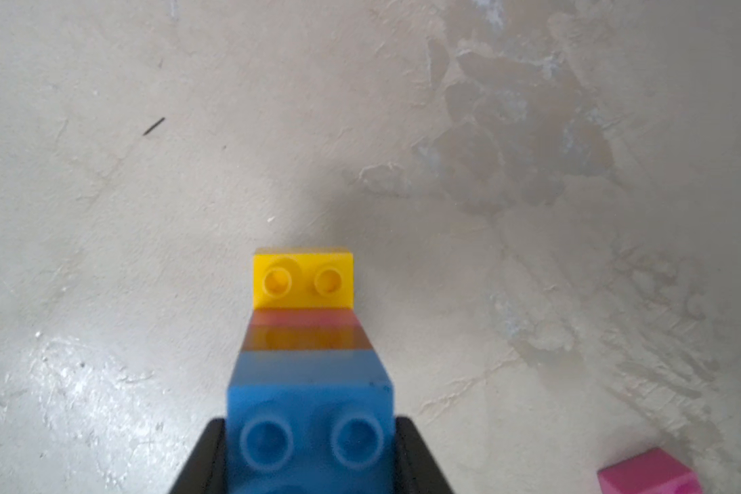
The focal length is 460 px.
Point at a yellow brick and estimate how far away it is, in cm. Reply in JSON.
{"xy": [300, 278], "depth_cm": 14.3}
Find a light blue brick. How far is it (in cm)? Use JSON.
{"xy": [309, 402], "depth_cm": 8.8}
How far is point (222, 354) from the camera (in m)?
0.20
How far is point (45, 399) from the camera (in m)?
0.20
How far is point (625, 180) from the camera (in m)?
0.21
